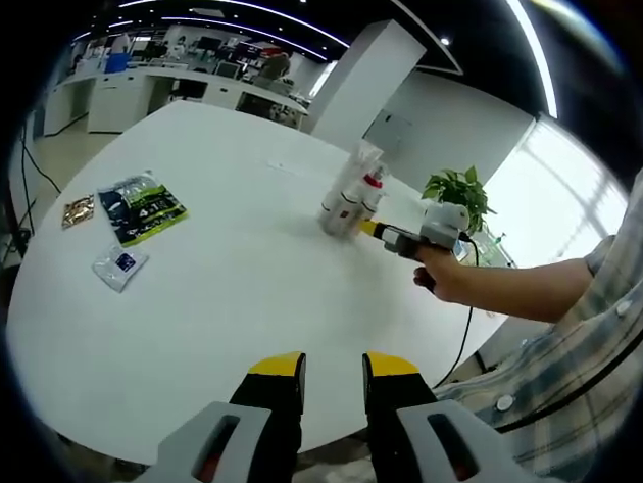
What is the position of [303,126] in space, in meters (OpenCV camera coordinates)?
(-0.264, -1.631, 2.732)

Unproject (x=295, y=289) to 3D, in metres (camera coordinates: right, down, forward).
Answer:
(-0.035, 0.064, 0.281)

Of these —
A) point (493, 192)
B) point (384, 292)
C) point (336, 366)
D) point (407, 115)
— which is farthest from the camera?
point (407, 115)

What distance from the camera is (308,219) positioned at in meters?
0.428

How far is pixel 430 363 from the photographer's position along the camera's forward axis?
288 millimetres

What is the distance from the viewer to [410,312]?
1.199ft

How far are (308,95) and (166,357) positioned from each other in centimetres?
593.7

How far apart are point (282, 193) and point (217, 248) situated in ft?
0.735

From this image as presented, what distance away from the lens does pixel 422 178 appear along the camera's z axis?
8.480 ft

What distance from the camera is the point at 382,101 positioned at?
2.386 meters

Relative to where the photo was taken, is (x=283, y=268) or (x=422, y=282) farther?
(x=422, y=282)

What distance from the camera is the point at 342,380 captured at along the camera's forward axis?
0.687ft

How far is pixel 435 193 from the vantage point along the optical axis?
104.3 cm

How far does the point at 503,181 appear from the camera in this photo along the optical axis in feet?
5.587

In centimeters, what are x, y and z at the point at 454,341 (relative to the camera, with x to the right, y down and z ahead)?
(28.8, 21.3, 36.5)

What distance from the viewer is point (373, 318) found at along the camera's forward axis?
0.309 meters

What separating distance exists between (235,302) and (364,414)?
19.7cm

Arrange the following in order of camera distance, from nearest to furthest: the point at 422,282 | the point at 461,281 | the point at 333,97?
1. the point at 461,281
2. the point at 422,282
3. the point at 333,97

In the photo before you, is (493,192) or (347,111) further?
(347,111)

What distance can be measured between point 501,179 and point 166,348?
2800 millimetres

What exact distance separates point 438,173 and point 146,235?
2.901 meters

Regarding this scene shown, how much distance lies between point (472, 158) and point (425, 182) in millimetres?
740

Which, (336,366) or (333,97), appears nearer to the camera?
(336,366)
